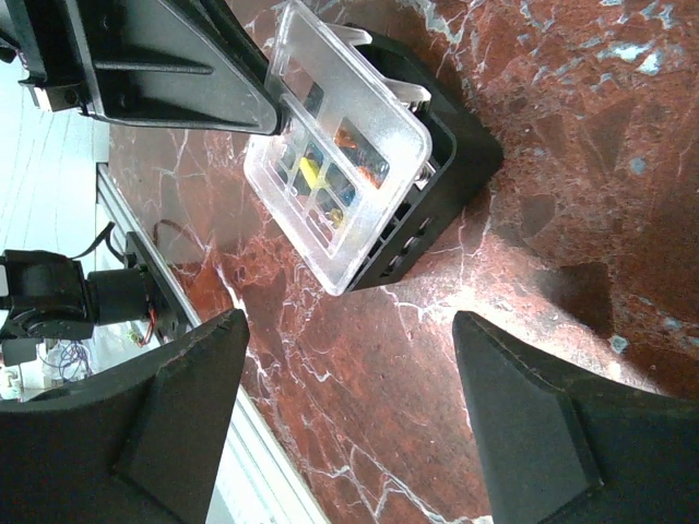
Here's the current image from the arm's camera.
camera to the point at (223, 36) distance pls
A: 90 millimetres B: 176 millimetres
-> B
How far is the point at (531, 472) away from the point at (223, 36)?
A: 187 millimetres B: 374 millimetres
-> A
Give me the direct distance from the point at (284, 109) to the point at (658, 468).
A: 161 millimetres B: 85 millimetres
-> A
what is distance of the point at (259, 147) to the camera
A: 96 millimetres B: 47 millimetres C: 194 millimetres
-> C
